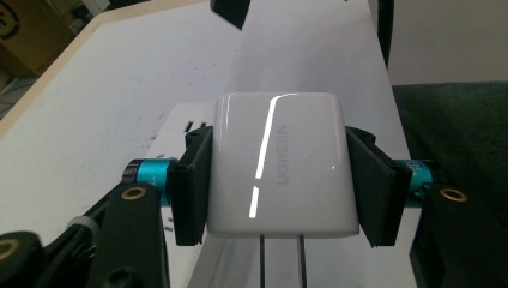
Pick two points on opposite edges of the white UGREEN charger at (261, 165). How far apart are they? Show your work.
Actual size ≈ 4.2 cm
Edges: (212, 165), (349, 165)
Size in the image = 349 - 212 = 137 px
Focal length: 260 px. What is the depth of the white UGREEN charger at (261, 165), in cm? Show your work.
Distance from the camera = focal length * actual size / size in the image = 260 * 4.2 / 137 = 8.0 cm
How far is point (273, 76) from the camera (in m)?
0.296
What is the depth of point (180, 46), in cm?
39.2
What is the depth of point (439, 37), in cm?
115.9
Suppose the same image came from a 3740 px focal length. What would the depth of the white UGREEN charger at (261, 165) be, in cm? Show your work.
Distance from the camera = focal length * actual size / size in the image = 3740 * 4.2 / 137 = 114.7 cm
